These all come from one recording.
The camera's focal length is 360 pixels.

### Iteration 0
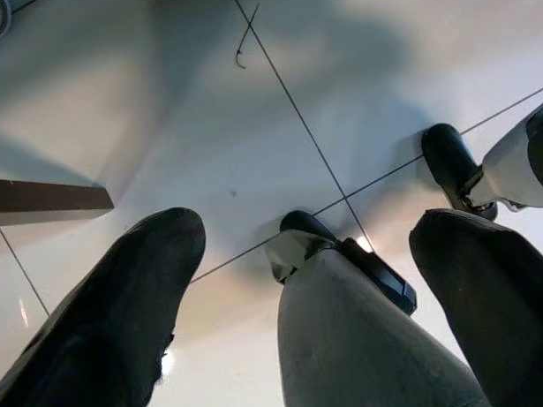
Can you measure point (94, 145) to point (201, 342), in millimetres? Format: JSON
{"result_mm": 400}
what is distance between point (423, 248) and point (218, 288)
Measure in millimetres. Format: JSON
{"result_mm": 571}
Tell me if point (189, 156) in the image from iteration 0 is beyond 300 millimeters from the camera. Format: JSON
{"result": true}

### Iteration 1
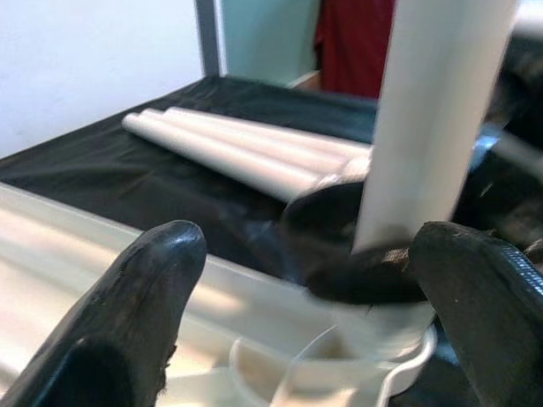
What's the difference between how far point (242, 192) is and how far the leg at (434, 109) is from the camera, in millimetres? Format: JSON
{"result_mm": 290}
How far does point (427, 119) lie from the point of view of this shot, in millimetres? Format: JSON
{"result_mm": 108}

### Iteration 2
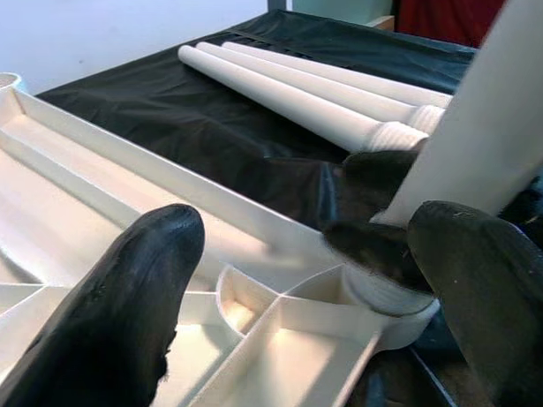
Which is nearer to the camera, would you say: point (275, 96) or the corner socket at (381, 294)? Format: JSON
{"result": "corner socket at (381, 294)"}
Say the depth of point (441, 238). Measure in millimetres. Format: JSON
{"result_mm": 87}

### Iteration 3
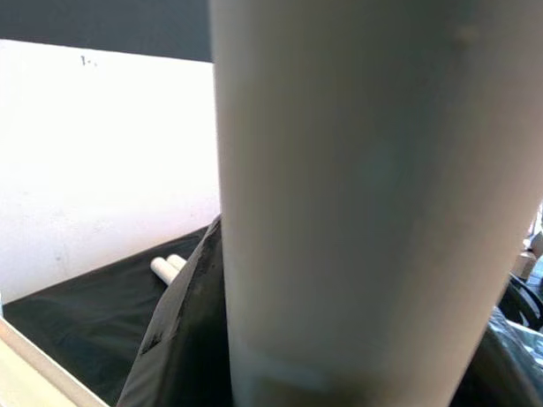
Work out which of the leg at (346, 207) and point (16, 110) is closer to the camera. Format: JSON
{"result": "leg at (346, 207)"}
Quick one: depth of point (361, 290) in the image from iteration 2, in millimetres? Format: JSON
{"result_mm": 185}
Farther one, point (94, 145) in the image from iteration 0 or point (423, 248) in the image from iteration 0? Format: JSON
{"result": "point (94, 145) in the image from iteration 0"}
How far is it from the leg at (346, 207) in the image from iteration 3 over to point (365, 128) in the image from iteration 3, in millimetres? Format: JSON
{"result_mm": 10}
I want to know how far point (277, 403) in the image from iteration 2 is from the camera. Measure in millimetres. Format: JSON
{"result_mm": 165}
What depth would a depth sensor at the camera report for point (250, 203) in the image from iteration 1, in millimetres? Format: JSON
{"result_mm": 376}
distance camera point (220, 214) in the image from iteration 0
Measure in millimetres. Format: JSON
{"result_mm": 624}
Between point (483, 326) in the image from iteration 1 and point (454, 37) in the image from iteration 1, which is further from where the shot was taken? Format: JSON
{"result": "point (454, 37) in the image from iteration 1"}
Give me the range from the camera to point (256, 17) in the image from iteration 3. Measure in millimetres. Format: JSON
{"result_mm": 45}
